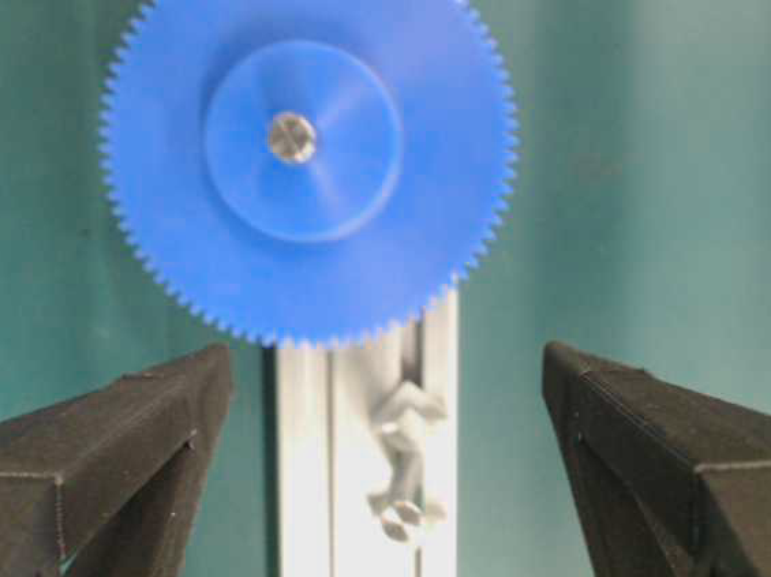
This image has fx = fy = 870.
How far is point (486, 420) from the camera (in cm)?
32.1
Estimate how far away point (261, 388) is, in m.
0.320
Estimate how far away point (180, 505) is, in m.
0.140
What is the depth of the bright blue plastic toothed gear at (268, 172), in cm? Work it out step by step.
Physical size ≈ 12.1 cm
Edges: (108, 172), (512, 172)
Size in the image = 512 − 108 = 404 px
Depth = focal length × physical size ÷ size in the image = 870 × 12.1 ÷ 404 = 26.1 cm
